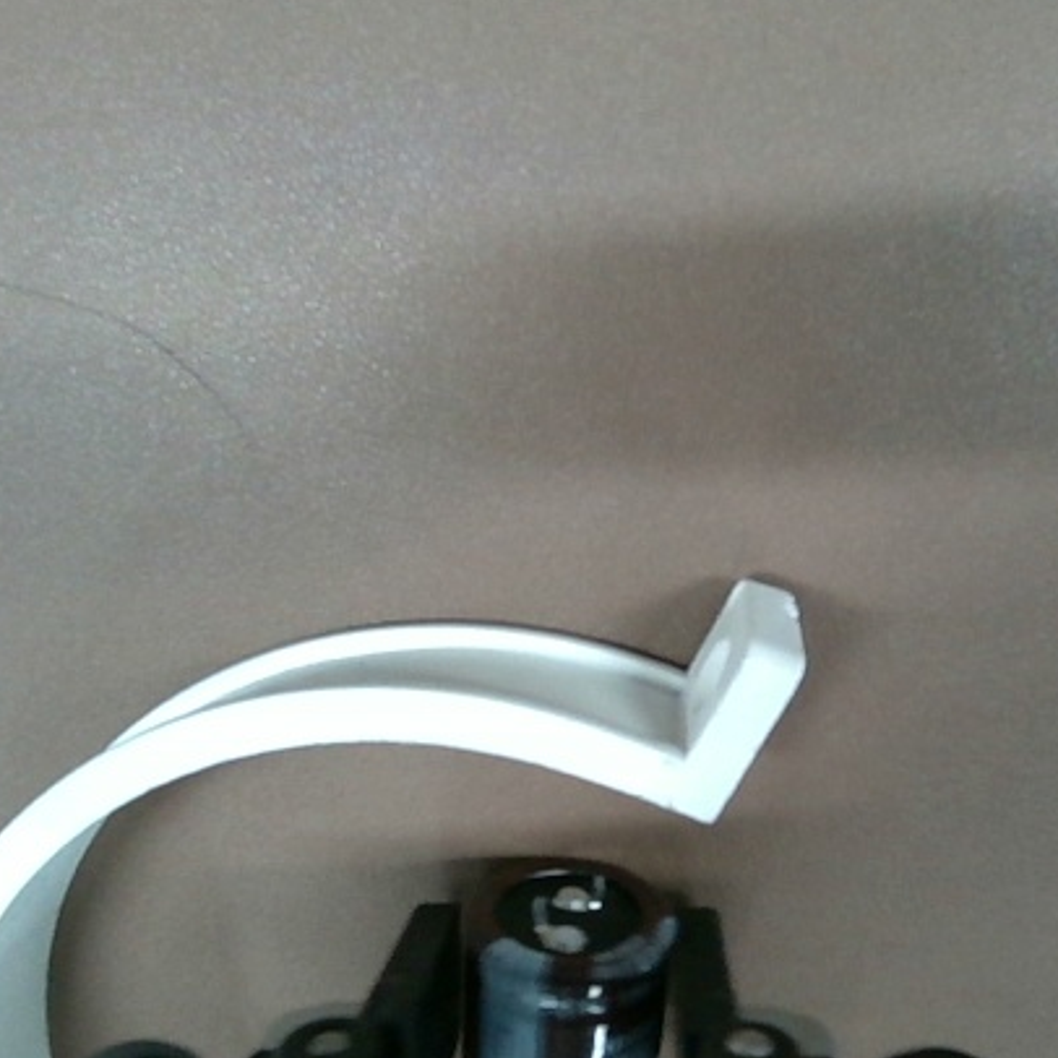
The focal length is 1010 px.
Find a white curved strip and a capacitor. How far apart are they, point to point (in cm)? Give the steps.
White curved strip: pixel (603, 712), depth ≈ 12.9 cm
Capacitor: pixel (569, 934), depth ≈ 13.8 cm
Offset across the image ≈ 3.2 cm
Depth offset = 13.8 − 12.9 = 0.9 cm
Distance = √(offset across the image² + depth offset²) = √(3.2² + 0.9²) = 3.3 cm
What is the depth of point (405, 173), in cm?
13.0
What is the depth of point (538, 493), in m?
0.141
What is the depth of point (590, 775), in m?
0.126
